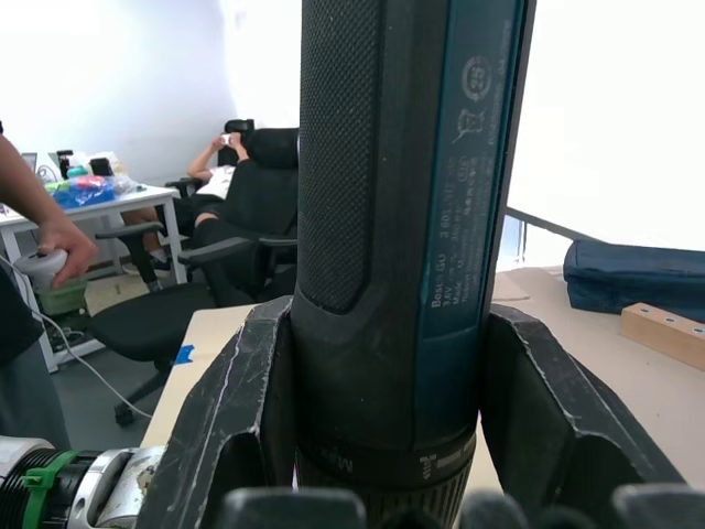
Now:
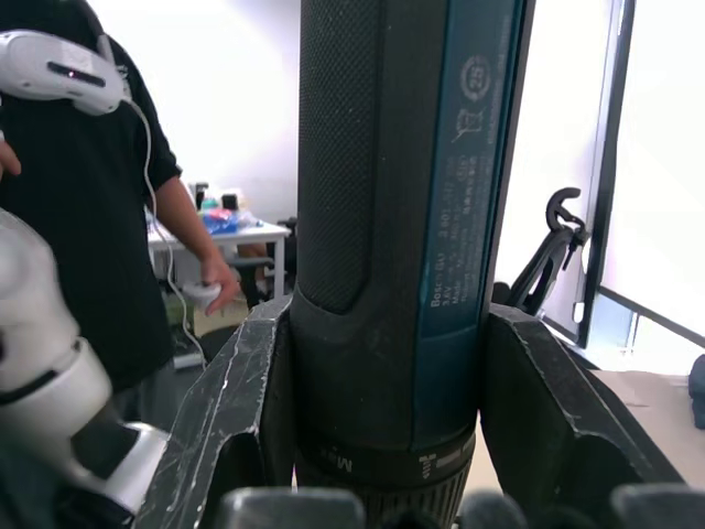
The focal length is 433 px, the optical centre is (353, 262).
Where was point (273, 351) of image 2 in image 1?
on the gripper
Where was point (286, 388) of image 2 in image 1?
on the gripper
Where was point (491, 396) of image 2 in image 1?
on the gripper
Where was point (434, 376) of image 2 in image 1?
on the gripper
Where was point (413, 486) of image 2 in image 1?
on the gripper
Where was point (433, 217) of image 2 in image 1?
on the gripper
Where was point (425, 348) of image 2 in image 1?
on the gripper
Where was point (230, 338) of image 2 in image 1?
on the gripper
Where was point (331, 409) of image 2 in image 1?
on the gripper
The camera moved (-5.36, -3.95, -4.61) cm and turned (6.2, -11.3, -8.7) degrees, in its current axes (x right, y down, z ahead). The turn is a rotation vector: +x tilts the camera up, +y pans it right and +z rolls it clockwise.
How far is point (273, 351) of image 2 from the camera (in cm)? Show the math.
Same point in image 1: it moves with the camera, so can't triangulate
Estimated depth ≈ 7.1 cm
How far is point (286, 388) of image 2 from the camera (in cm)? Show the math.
Same point in image 1: it moves with the camera, so can't triangulate
Estimated depth ≈ 7.6 cm
